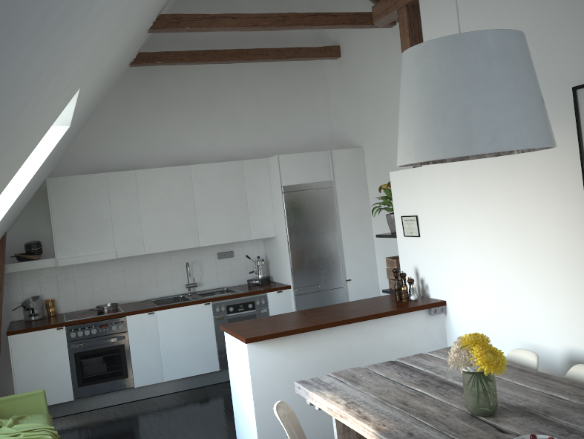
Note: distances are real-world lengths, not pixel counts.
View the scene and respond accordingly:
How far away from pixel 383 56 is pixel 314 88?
1446 millimetres

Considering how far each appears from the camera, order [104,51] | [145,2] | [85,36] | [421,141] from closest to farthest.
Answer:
[85,36]
[421,141]
[104,51]
[145,2]

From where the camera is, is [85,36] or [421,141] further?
[421,141]

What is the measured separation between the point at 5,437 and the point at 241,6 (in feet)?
18.0

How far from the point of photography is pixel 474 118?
2.66 metres

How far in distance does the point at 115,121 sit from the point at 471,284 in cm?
442

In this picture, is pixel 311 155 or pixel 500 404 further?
pixel 311 155

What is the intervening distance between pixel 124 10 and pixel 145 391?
185 inches

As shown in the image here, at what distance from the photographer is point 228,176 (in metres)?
7.35

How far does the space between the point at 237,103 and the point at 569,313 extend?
4.91 metres

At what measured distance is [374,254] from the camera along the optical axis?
766 cm

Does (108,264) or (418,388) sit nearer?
(418,388)

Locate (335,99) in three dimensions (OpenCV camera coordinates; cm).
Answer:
(54, -148, 815)

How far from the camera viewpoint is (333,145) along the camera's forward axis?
27.3 feet

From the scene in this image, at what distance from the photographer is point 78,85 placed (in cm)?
331

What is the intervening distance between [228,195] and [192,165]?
520 mm

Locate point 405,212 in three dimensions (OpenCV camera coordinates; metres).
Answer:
(0.98, -0.06, 5.68)

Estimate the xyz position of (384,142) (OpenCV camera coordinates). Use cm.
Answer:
(100, -84, 717)

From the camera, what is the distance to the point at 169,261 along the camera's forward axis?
7.56m

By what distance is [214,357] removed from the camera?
697cm

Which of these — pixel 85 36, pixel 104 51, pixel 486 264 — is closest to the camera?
pixel 85 36

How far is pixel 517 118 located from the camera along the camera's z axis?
2.67m

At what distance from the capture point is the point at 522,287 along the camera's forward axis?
14.4 ft
